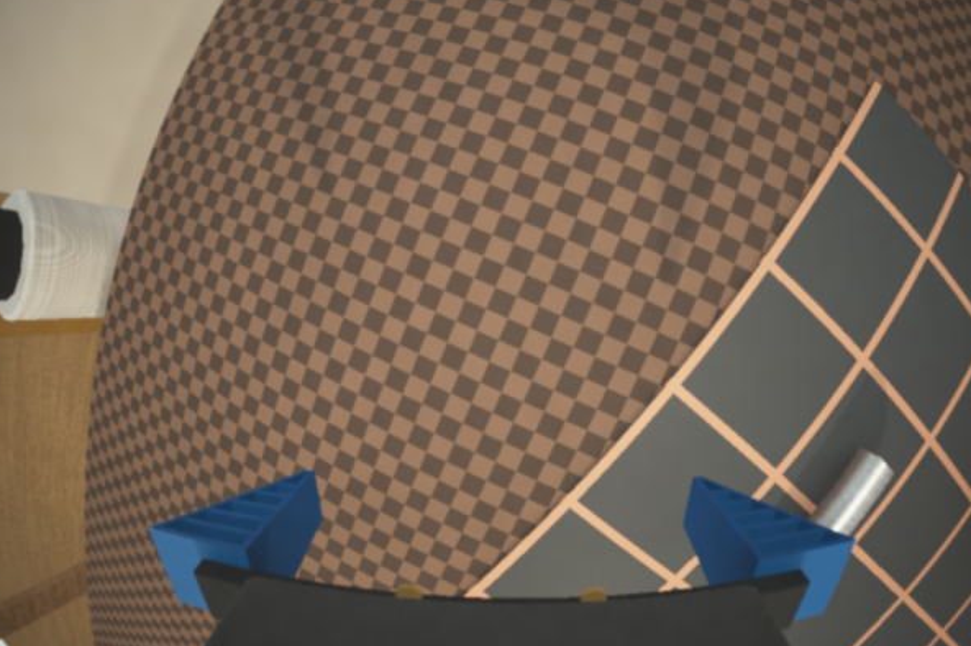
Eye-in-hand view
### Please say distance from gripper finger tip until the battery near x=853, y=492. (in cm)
13.1

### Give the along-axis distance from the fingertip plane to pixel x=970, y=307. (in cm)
2.6

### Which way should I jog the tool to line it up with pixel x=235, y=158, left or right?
left

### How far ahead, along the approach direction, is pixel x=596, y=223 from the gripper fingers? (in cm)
5.7

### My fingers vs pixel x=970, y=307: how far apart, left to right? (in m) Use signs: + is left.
-0.204

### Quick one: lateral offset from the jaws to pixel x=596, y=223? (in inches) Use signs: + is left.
-1.3

